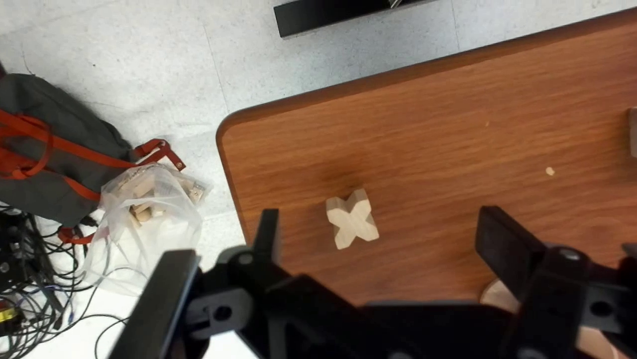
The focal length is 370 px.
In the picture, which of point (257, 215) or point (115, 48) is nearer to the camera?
point (257, 215)

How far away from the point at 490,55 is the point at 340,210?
0.123m

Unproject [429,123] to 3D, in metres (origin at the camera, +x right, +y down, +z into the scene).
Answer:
(0.065, -0.033, 0.214)

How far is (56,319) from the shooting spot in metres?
1.118

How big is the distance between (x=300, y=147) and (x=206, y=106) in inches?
31.95

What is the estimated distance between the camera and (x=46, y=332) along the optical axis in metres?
1.139

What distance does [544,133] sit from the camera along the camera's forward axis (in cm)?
21.3

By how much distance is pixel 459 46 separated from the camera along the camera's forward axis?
89.6 centimetres

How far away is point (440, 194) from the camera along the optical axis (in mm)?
223

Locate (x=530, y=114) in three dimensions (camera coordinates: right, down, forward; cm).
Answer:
(12.2, -3.8, 21.1)

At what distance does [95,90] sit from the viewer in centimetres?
95.6

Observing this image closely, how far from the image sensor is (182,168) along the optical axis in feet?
3.320

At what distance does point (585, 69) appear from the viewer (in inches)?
8.07

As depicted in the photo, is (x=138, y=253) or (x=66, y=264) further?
(x=66, y=264)

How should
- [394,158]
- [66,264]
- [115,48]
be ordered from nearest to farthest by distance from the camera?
[394,158]
[115,48]
[66,264]

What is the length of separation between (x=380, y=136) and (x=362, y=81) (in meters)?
0.035

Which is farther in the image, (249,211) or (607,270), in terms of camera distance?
(249,211)

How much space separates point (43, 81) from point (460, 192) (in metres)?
0.982

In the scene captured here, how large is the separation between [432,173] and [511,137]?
0.162 feet

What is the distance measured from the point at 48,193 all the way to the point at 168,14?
53.8 cm

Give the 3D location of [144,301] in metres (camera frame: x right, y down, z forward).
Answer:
(-0.044, 0.031, 0.093)

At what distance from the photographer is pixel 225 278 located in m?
0.111

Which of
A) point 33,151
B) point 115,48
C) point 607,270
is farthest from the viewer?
point 115,48
